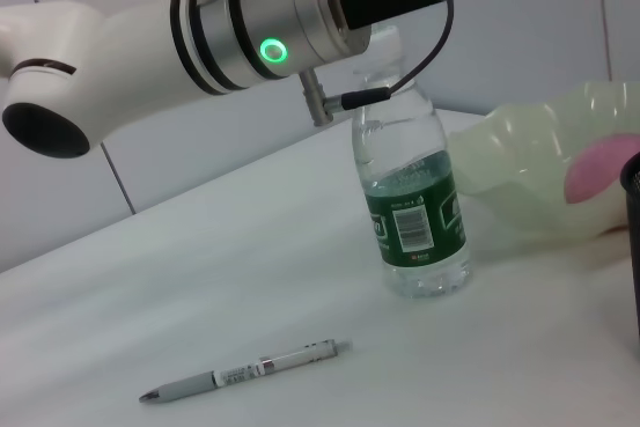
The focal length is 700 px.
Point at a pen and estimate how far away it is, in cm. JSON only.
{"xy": [241, 373], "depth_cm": 46.6}
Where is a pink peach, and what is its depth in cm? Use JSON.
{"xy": [608, 162], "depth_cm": 47.3}
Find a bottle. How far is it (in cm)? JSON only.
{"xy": [409, 197], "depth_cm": 45.0}
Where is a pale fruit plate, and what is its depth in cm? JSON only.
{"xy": [530, 156], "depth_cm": 60.2}
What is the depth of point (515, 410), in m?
0.367
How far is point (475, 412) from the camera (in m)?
0.374
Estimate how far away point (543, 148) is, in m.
0.603
